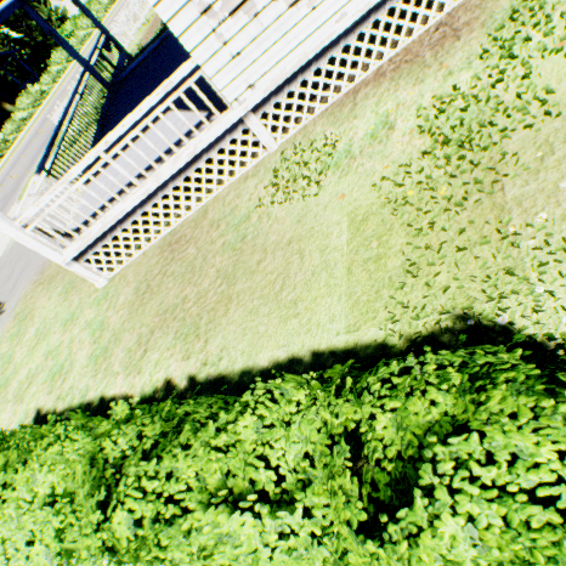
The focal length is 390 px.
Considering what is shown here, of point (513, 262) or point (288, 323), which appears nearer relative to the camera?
point (513, 262)

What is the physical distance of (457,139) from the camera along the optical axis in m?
5.00

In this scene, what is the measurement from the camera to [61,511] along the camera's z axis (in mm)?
2874

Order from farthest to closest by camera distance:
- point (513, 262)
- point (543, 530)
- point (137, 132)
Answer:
point (137, 132) > point (513, 262) > point (543, 530)

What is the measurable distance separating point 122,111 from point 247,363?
37.4ft

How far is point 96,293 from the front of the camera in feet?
31.2

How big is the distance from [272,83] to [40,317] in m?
8.46

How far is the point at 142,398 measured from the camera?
624 centimetres

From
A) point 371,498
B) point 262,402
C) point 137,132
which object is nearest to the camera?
point 262,402

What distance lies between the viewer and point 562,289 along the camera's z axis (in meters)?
3.27

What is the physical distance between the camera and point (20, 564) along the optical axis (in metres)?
3.19

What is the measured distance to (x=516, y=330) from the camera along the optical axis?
3.32 meters

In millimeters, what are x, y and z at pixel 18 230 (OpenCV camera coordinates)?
(-5111, -984, 8297)

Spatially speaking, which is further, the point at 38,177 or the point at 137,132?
the point at 38,177

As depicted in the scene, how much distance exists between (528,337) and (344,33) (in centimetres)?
605

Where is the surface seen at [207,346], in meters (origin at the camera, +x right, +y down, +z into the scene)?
(-1.12, 0.98, 5.96)

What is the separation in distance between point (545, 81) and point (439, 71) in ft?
6.00

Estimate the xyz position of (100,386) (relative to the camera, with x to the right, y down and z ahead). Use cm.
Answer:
(-324, 189, 721)

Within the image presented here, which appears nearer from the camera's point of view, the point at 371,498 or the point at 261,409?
the point at 261,409

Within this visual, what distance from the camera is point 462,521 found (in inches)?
53.3

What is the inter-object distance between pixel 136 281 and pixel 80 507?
6.11 metres

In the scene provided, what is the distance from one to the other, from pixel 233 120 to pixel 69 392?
597 centimetres

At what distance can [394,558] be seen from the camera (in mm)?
1419
